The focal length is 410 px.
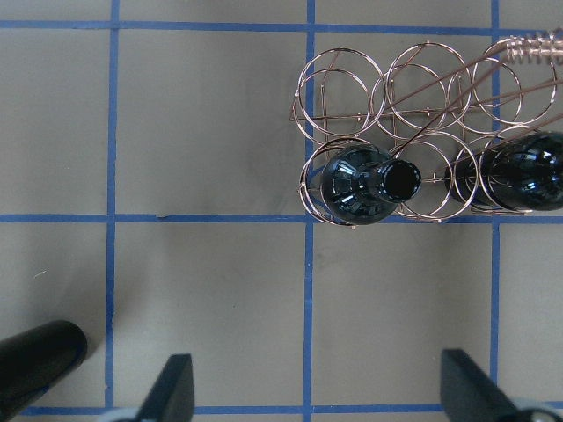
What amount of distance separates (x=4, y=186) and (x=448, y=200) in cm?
54.9

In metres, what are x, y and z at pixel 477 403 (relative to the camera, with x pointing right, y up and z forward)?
(0.055, -0.057, 0.118)

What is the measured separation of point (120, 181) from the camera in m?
0.500

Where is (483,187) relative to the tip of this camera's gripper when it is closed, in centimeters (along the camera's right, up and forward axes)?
(18.4, 8.1, 24.2)

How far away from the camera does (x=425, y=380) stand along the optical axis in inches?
20.24

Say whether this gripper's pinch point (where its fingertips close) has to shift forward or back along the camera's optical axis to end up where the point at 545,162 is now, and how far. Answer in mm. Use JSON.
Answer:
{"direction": "forward", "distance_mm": 186}

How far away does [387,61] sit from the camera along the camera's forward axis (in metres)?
0.514

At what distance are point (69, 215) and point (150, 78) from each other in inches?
7.71

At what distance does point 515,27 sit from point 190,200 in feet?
1.543

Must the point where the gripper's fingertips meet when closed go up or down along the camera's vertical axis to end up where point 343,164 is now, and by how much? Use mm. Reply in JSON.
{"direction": "up", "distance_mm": 97}

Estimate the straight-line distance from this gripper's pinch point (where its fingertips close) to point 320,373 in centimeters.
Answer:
38.1

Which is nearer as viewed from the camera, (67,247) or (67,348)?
(67,348)

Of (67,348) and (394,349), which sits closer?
(67,348)

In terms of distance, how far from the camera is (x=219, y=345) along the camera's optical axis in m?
0.505

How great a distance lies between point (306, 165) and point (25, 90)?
1.168ft

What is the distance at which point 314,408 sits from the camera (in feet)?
1.670

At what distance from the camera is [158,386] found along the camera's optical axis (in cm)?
12.0

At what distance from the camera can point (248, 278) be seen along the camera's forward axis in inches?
19.92

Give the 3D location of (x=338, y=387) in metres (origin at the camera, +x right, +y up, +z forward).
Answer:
(0.065, -0.225, 0.510)

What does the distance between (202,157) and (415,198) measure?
0.891 ft

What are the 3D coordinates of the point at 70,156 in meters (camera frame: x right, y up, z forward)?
(-0.265, 0.064, 0.498)

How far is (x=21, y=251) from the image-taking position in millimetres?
496

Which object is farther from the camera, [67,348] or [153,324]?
[153,324]

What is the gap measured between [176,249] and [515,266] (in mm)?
431

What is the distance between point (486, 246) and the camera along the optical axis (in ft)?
1.698
